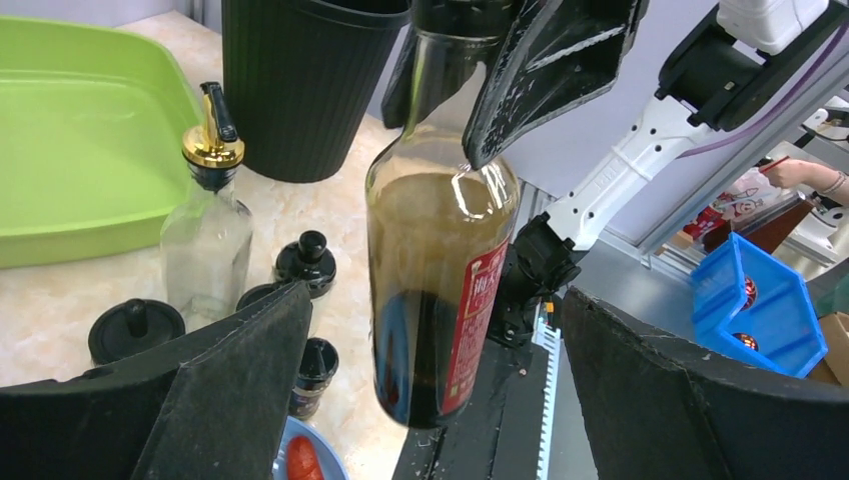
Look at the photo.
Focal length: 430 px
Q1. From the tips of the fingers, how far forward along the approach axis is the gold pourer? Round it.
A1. Approx. 13 cm.

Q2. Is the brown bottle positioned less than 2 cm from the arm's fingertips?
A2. Nope.

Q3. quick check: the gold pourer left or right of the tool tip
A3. Left.

